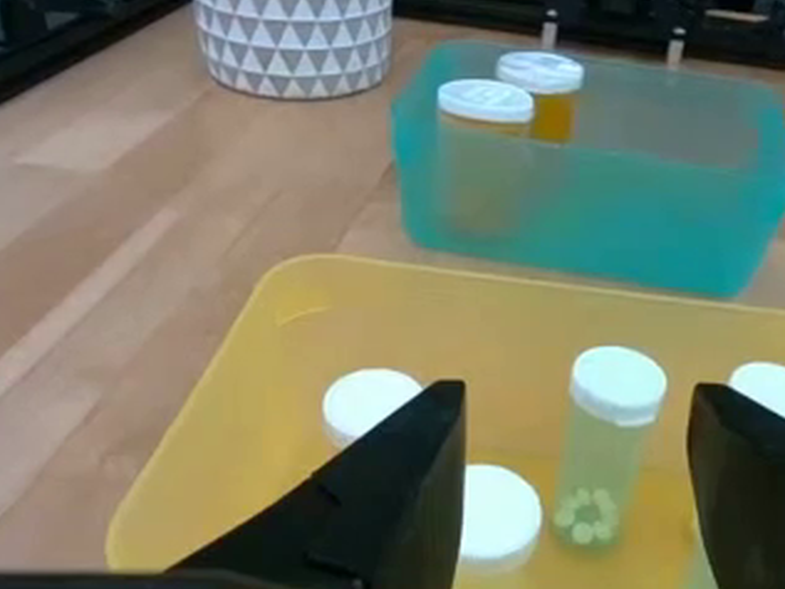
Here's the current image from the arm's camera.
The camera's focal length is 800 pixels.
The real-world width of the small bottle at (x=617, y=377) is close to 2.2 cm.
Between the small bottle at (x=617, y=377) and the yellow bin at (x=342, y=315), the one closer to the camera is the small bottle.
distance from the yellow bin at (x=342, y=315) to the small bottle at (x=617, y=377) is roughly 9.4 cm
